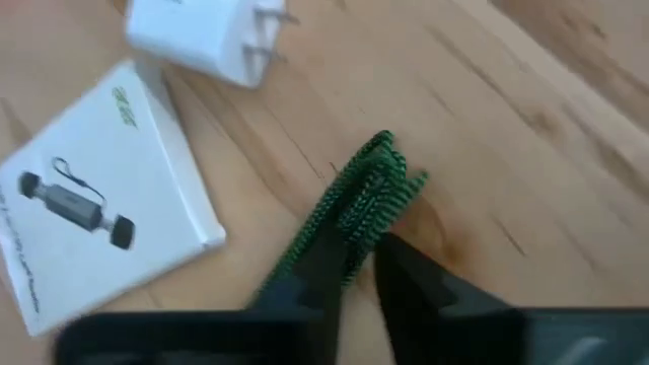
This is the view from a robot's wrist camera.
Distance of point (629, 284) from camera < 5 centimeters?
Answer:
No.
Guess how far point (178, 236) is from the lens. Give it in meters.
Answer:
Looks like 0.126 meters.
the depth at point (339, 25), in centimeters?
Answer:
11.9 centimeters from the camera.
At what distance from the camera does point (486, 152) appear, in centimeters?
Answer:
Somewhere near 10.4 centimeters.
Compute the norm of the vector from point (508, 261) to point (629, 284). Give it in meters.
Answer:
Around 0.031 meters.
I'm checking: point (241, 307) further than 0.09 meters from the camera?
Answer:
Yes.
